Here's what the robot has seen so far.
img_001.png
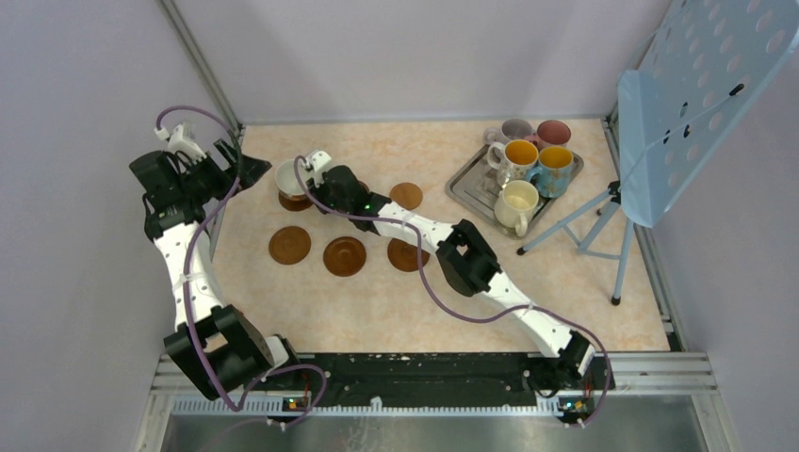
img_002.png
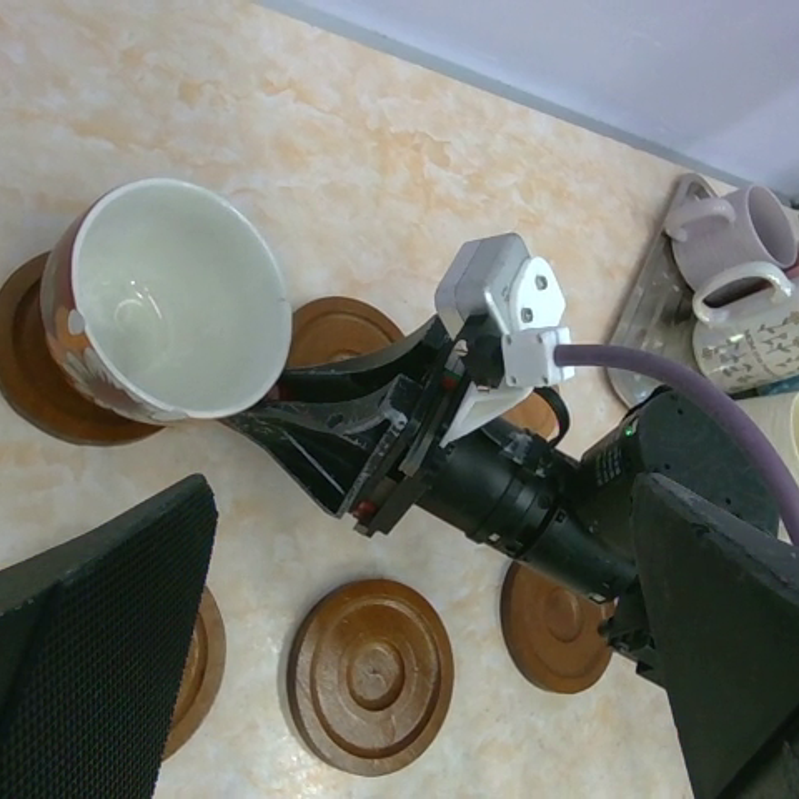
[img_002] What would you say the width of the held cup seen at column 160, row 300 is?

I'd put it at 11.2 cm.

